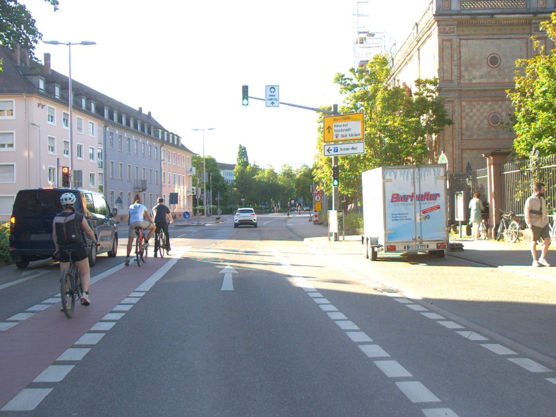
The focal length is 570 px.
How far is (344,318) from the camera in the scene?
27.5ft

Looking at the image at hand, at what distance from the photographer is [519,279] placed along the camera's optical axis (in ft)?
39.6

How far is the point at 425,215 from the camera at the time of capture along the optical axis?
15622 mm

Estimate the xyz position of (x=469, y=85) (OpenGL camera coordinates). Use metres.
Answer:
(9.00, 5.49, -26.93)

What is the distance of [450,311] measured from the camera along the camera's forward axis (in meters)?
9.04

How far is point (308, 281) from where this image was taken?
1264cm

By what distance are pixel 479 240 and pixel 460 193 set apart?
245 centimetres

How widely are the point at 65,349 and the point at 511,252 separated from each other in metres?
14.2

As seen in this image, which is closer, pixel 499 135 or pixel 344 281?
pixel 344 281

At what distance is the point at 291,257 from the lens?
18.5 meters

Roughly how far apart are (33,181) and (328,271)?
42.6 metres

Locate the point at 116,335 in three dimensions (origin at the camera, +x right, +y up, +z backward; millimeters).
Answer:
(-1968, -1478, -7018)

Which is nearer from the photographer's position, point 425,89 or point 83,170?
point 425,89

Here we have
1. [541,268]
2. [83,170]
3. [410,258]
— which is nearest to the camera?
[541,268]

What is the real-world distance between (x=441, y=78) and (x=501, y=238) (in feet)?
29.8

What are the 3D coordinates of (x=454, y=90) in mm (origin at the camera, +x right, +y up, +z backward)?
(8207, 5254, -26745)

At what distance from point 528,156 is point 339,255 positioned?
737cm

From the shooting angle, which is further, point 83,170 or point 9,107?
point 83,170

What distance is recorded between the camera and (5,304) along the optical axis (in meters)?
9.33

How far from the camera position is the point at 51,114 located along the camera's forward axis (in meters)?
53.7

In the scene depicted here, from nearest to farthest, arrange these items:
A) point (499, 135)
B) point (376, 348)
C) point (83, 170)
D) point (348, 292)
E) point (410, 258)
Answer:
point (376, 348) → point (348, 292) → point (410, 258) → point (499, 135) → point (83, 170)

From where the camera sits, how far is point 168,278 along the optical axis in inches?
513

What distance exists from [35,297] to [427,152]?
18999mm
